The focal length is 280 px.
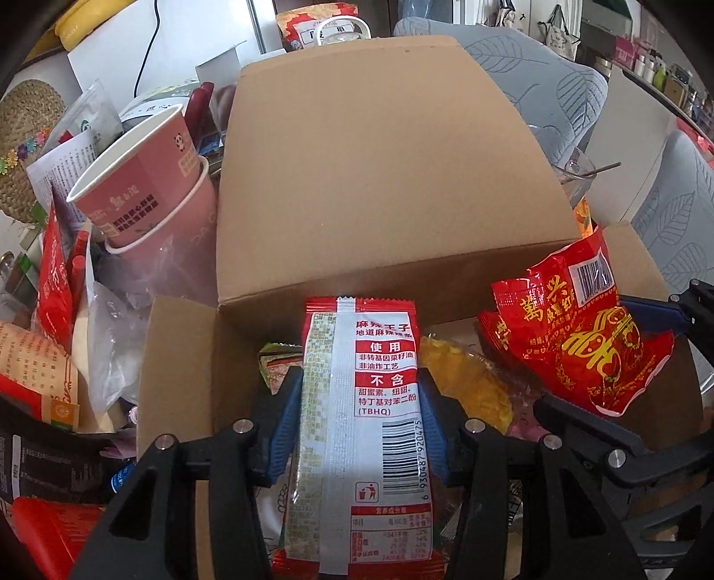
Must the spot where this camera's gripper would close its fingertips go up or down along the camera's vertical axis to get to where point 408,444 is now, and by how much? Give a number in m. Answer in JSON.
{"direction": "down", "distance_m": 0.018}

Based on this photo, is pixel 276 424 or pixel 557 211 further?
pixel 557 211

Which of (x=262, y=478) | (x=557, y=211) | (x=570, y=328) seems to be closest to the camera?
(x=262, y=478)

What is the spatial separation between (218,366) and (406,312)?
0.317 ft

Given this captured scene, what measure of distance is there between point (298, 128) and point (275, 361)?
0.152 m

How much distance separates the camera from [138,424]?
74mm

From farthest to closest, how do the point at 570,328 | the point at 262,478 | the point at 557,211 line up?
1. the point at 557,211
2. the point at 570,328
3. the point at 262,478

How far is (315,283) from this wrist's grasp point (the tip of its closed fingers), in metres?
0.048

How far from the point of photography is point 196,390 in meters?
0.104

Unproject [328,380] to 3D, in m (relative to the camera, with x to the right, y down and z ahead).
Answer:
(-0.011, 0.032, 0.107)

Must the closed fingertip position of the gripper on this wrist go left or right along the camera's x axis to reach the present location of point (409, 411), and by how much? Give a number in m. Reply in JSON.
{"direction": "right", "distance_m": 0.021}

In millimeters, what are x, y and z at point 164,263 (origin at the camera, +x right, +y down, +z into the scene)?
(-101, -20, 118)

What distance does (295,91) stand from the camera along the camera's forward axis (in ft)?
0.535

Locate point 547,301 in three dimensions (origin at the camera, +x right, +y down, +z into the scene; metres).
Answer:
(0.091, 0.000, 0.107)

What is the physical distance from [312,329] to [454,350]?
88 mm

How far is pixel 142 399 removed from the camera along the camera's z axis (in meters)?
0.080

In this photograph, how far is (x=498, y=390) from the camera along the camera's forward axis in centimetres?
13.8

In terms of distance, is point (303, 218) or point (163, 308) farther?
point (303, 218)

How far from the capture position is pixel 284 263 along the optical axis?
135mm

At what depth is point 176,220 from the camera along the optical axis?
0.117 m

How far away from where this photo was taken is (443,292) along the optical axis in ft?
0.517

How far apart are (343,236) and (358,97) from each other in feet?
0.380

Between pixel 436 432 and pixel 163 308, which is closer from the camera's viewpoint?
pixel 436 432

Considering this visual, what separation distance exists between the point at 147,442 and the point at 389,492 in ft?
0.309

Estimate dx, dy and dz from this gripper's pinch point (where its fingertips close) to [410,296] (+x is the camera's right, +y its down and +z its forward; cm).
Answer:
(3.1, -3.8, 2.3)

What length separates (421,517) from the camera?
7.2cm

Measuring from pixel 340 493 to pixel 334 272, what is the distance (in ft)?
0.320
